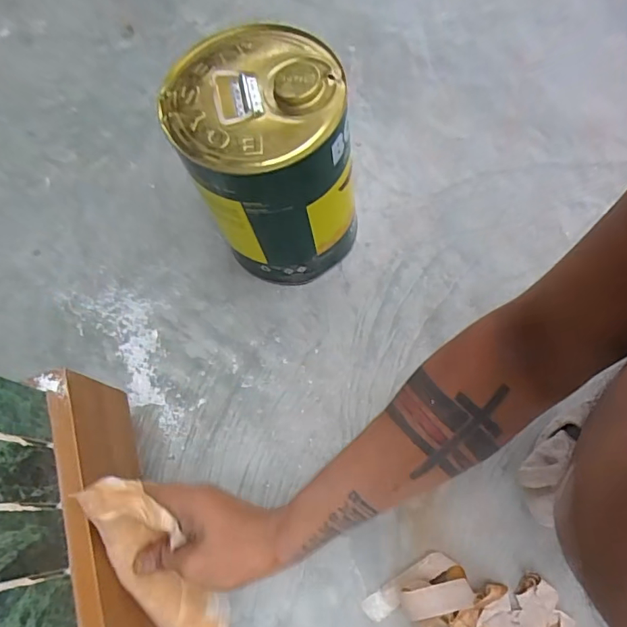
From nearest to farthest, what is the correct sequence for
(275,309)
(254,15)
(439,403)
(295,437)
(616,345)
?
(616,345)
(439,403)
(295,437)
(275,309)
(254,15)

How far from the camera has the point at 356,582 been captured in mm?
459

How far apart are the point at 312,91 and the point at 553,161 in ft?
1.207

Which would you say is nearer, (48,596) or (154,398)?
(48,596)

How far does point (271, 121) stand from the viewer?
1.408 feet

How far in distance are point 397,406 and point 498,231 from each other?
1.041ft

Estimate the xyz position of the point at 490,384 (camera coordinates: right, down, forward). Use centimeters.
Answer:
(13.5, 5.5, 34.8)

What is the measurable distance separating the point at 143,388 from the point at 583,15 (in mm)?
778

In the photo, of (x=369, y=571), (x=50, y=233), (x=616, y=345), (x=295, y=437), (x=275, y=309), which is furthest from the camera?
(x=50, y=233)

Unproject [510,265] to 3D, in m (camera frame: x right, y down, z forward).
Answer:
(0.241, -0.057, 0.571)

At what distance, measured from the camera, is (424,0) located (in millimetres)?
730

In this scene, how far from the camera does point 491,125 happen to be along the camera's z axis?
25.48 inches

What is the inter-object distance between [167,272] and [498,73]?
52.4 cm

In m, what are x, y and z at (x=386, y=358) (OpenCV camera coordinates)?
(0.086, 0.054, 0.545)

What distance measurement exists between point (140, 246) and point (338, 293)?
0.264m

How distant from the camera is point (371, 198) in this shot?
2.029 feet

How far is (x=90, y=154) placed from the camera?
0.694 m

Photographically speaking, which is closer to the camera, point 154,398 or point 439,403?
point 439,403

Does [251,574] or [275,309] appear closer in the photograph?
[251,574]

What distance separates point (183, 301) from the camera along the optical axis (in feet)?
1.974

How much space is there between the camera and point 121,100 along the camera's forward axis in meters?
0.725

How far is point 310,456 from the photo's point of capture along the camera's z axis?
0.515 meters

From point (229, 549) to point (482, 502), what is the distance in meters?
0.270
